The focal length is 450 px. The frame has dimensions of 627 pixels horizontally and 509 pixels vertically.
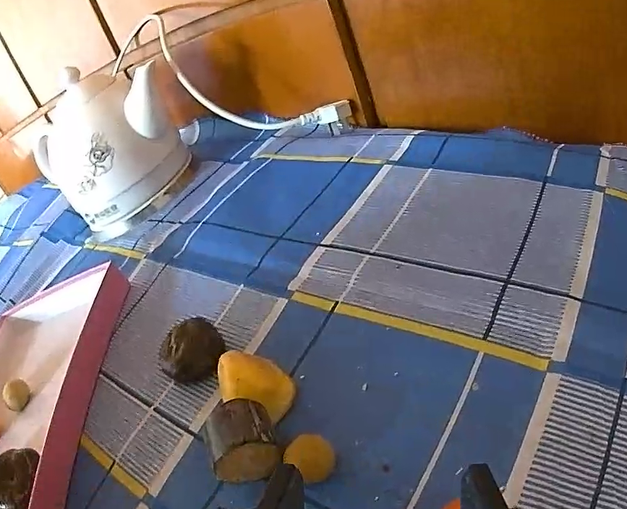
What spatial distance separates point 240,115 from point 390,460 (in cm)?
48.9

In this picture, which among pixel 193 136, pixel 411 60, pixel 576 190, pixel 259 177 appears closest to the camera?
pixel 576 190

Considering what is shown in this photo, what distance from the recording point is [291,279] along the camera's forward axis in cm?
30.5

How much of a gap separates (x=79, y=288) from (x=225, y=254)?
15.5 cm

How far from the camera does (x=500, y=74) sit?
34.9 cm

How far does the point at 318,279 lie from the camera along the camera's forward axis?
0.30 metres

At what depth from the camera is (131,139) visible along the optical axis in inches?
16.98

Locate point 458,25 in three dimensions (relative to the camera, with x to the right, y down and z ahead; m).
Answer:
(0.114, -0.208, 0.340)

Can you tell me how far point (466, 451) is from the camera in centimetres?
17.8

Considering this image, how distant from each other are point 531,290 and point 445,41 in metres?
0.25

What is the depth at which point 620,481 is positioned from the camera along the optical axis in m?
0.14

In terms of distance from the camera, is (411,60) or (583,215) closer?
(583,215)

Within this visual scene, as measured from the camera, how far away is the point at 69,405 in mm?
262

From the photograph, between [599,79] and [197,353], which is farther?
[599,79]

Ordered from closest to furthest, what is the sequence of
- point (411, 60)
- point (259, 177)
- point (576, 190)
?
1. point (576, 190)
2. point (411, 60)
3. point (259, 177)

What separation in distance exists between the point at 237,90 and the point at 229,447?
0.46 metres

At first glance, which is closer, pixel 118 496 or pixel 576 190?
pixel 118 496

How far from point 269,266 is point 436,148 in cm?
17.6

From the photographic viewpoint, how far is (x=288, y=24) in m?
0.43

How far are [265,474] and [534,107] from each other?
362 mm

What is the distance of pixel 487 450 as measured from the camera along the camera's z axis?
174 millimetres

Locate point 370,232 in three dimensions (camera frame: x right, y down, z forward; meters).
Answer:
(0.040, -0.016, 0.315)

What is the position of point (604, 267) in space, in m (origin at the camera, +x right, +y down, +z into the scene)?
(0.170, 0.000, 0.224)
